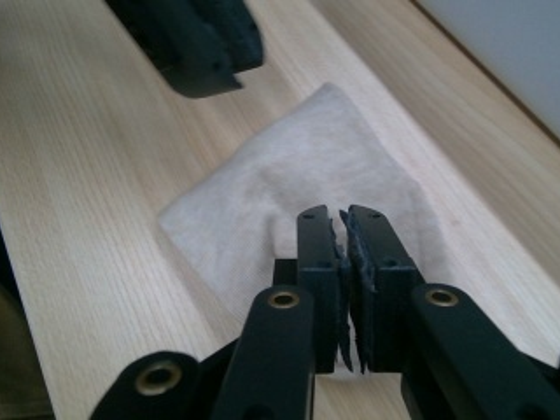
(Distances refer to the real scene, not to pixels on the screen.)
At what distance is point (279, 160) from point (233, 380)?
121 millimetres

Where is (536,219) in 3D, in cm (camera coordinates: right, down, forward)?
(10.3, 0.4, 14.5)

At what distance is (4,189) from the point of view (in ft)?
0.559

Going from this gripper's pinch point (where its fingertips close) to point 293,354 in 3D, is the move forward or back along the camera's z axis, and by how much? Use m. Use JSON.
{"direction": "back", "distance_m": 0.060}

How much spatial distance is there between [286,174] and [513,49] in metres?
0.108

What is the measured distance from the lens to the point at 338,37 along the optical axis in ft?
0.624

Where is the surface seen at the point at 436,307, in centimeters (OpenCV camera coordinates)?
(2.4, 1.5, 5.8)

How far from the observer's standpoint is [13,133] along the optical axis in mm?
182

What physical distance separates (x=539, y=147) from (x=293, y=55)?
0.121 meters

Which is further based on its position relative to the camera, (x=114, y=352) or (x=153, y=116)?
(x=153, y=116)

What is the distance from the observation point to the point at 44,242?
0.159 m

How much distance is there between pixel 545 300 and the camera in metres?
0.133

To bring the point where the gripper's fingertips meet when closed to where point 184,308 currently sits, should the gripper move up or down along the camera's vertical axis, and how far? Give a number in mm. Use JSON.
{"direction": "down", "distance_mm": 30}

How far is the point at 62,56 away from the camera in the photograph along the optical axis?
19.9 centimetres

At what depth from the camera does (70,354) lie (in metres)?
0.141

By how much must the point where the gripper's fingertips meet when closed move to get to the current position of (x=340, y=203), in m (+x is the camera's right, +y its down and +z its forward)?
(0.007, -0.009, 0.037)

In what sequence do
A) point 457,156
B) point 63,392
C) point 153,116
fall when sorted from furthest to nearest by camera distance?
point 153,116
point 457,156
point 63,392

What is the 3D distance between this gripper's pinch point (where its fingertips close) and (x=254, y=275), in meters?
0.043

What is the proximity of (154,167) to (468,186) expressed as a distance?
0.134 metres

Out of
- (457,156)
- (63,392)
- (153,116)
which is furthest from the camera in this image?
(153,116)

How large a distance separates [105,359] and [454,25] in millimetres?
206

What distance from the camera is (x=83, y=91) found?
189mm

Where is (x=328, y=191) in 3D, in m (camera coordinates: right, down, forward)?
(0.020, -0.007, 0.154)

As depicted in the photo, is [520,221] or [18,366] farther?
[18,366]

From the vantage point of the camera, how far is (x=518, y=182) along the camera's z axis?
15.2cm

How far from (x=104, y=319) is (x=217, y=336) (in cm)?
4.3
